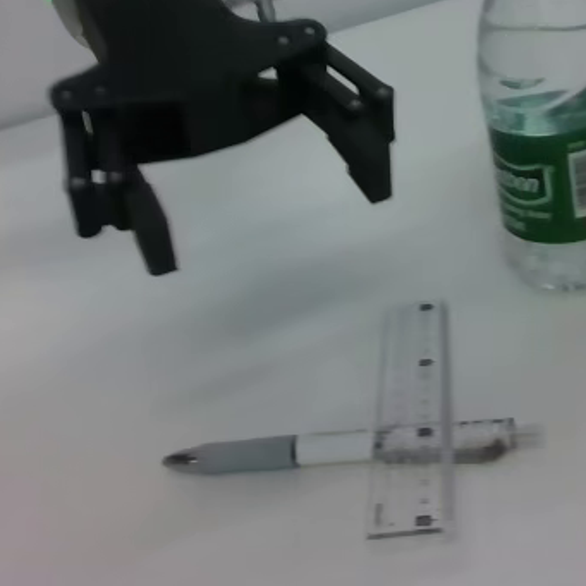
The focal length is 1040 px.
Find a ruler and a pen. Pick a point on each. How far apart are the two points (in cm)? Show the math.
Ruler: pixel (411, 500), depth ≈ 37.5 cm
Pen: pixel (483, 440), depth ≈ 38.6 cm
Difference in the image plane ≈ 3.3 cm
Depth difference = 38.6 - 37.5 = 1.1 cm
Total distance = √(difference in the image plane² + depth difference²) = √(3.3² + 1.1²) = 3.5 cm
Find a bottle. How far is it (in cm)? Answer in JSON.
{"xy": [549, 54], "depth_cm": 42.3}
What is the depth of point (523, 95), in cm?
42.8
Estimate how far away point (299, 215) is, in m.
0.590
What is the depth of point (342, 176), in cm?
62.4
